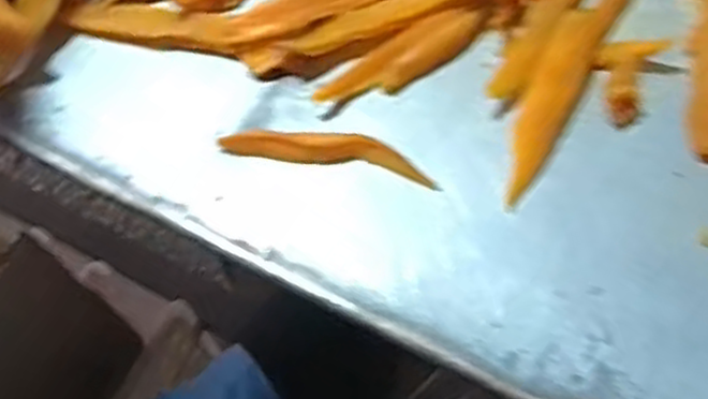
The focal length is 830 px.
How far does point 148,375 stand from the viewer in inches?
29.78

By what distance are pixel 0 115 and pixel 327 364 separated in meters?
0.399

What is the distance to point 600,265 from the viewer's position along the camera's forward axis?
33.0cm

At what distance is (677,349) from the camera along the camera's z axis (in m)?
0.314

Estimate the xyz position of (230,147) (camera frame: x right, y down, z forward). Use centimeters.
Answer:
(-5.3, -2.2, 35.0)

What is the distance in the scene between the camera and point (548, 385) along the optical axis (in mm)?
309

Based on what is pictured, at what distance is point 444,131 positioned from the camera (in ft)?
1.175

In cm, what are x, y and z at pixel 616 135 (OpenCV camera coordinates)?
(11.0, -2.7, 35.2)

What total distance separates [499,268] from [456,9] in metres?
0.120

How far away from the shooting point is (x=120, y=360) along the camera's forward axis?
0.682 meters

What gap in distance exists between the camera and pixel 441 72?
0.368 m

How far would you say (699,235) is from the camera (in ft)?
1.091

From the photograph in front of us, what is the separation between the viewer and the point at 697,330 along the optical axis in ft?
1.039

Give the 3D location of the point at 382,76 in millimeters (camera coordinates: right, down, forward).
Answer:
(12, -54, 360)
